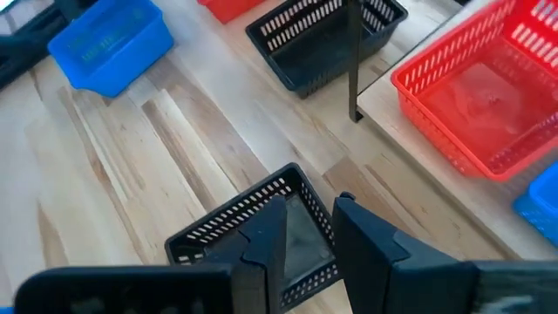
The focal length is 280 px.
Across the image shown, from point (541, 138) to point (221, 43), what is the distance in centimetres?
38.1

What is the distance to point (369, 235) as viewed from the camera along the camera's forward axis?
72 millimetres

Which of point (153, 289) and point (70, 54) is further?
point (70, 54)

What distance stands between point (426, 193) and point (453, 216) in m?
0.034

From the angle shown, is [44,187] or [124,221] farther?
[44,187]

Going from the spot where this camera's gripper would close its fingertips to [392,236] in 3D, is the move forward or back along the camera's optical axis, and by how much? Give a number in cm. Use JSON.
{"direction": "back", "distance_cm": 3.8}

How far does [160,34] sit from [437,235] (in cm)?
43.1

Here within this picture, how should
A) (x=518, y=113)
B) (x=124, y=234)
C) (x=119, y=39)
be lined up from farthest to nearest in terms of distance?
(x=119, y=39) → (x=124, y=234) → (x=518, y=113)

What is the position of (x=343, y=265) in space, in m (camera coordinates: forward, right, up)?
(0.091, 0.019, -0.034)

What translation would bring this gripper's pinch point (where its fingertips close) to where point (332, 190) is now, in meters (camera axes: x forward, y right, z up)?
(0.205, 0.044, -0.017)

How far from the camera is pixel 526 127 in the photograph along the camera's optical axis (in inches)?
10.24

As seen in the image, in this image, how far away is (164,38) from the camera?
1.338 ft

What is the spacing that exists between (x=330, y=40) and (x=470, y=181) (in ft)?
0.767

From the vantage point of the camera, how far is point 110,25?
0.437 meters

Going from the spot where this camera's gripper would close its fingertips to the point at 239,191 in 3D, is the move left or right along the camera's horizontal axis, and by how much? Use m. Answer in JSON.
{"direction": "left", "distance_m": 0.063}

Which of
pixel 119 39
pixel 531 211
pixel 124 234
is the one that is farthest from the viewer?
pixel 119 39

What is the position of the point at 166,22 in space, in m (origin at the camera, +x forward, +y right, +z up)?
(0.449, -0.188, 0.218)

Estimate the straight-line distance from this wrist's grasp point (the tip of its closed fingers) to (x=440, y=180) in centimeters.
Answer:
19.4

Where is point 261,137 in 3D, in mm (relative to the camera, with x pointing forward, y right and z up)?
(349, -27, 26)

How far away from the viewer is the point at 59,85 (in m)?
0.456

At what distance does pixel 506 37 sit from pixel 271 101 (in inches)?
10.24

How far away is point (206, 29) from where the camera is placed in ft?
1.392

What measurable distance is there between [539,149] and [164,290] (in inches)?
10.17

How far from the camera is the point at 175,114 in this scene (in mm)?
388

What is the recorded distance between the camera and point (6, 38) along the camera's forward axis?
1.465ft

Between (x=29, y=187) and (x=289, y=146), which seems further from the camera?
(x=29, y=187)

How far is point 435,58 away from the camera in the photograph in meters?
0.249
